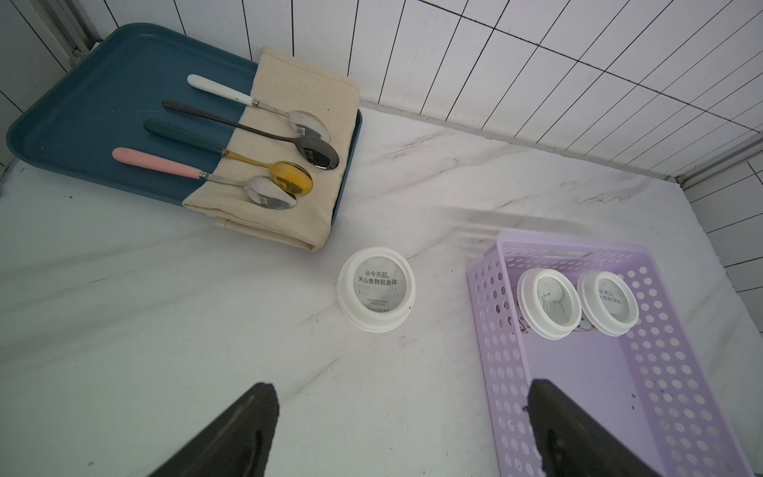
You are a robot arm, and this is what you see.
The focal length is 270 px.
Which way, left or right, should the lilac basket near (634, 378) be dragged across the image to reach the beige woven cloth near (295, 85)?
left
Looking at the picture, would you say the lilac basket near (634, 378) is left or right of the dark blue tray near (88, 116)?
right
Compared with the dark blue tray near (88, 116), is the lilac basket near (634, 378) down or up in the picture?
down
